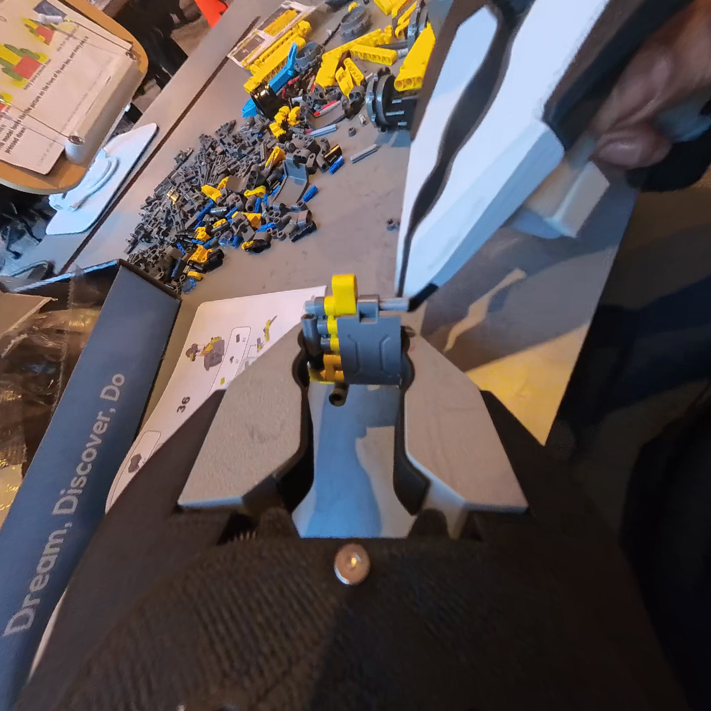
How far from the camera would you say pixel x=657, y=207 is, in cm? No need to be exact.
Answer: 24 cm
Which has more distance from the camera: pixel x=290, y=198 or pixel x=329, y=447?
Answer: pixel x=290, y=198
Tell me how far into the scene pixel x=427, y=348 sits, measured from the camera. Give it in cm. No need to be exact.
Answer: 11 cm
Say whether pixel x=540, y=371 is located less than 30 cm from the camera that shot this. Answer yes or no.
Answer: yes
What distance separates pixel x=38, y=40 from the camera, in cm? No need to be exact.
Answer: 37 cm
is the camera less than 50 cm away from pixel x=35, y=287
Answer yes or no.
Answer: yes
